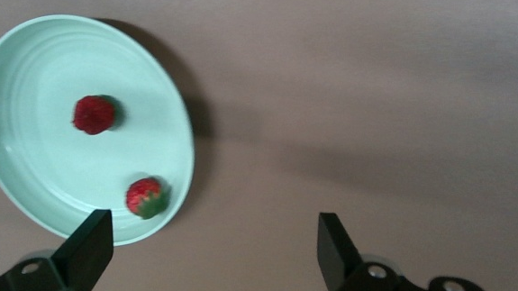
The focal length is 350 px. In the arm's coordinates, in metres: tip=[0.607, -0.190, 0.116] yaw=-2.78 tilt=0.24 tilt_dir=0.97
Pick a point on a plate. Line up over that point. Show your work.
Plate: at (18, 177)
Where the gripper would land: (254, 144)
Offset right in the image: about -0.218 m
Offset up in the image: about -0.039 m
Image right, in the arm's axes = (cos(yaw), sin(yaw)) = (cos(-2.78), sin(-2.78)) = (-0.935, -0.354)
Image up, in the arm's axes = (-sin(yaw), cos(yaw)) = (0.354, -0.935)
Move = offset right * image right + offset up * image up = -0.218 * (-0.935, -0.354) + (-0.039) * (0.354, -0.935) = (0.190, 0.114) m
New position = tip + move = (0.607, -0.190) + (0.190, 0.114) = (0.797, -0.076) m
Length of the move = sqrt(0.190^2 + 0.114^2) = 0.222 m
Lined up to begin with (within 0.02 m)? 0.222 >= 0.02, so no
